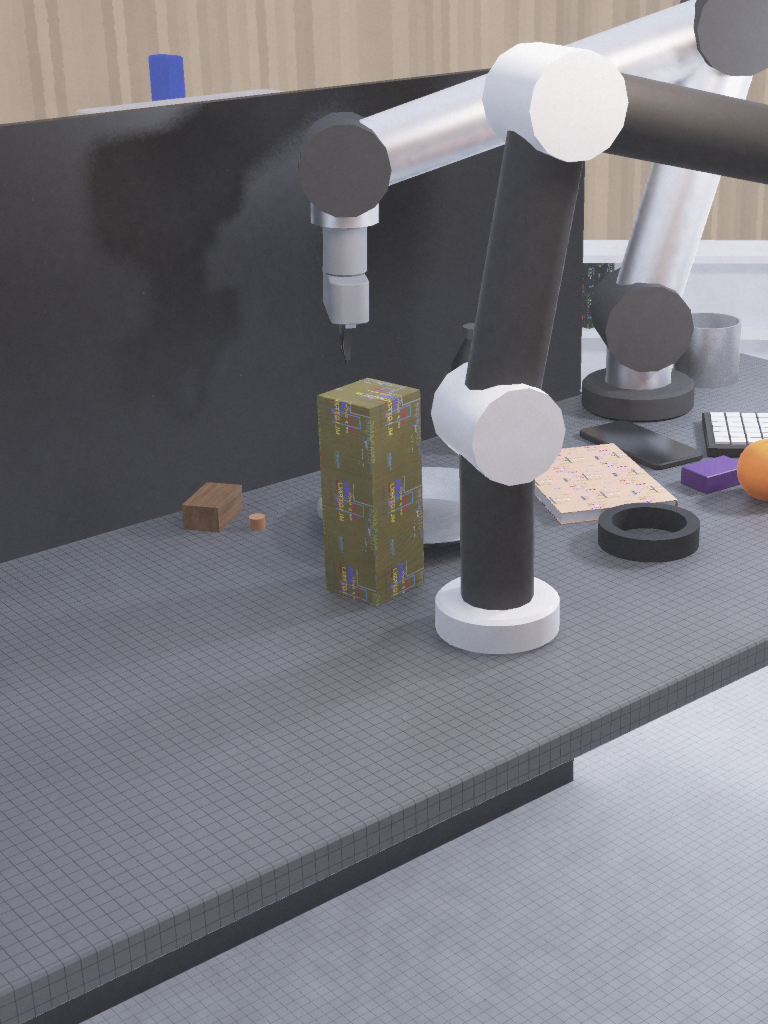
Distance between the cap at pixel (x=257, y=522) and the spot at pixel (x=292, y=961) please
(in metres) 0.97 m.
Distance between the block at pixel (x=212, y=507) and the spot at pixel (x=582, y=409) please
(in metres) 0.58 m.
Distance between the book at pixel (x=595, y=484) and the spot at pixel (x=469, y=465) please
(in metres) 0.41 m.
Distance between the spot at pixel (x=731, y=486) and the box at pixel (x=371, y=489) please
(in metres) 0.50 m.
